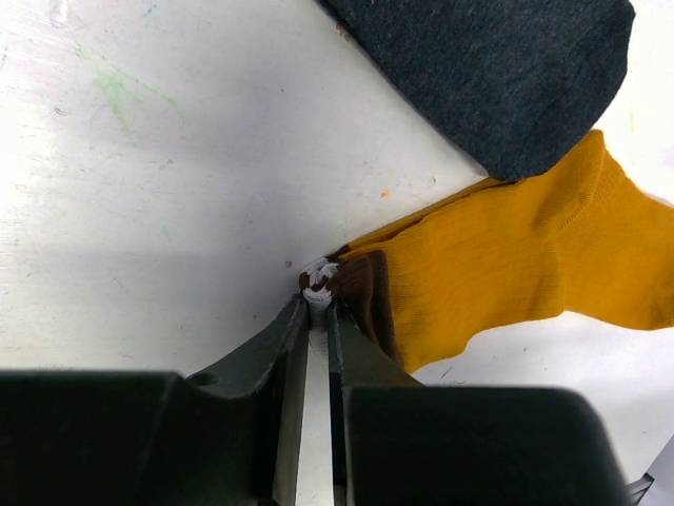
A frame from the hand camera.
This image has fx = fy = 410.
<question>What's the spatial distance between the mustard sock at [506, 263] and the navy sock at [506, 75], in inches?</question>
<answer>3.3 in.</answer>
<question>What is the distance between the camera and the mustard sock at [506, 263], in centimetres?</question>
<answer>19.0 cm.</answer>
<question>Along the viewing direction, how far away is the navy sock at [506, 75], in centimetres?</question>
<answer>14.4 cm.</answer>
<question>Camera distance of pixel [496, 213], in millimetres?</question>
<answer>175 mm.</answer>
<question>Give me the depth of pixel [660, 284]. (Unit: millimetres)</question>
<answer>269 mm.</answer>
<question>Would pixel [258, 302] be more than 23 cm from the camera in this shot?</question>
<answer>No.</answer>
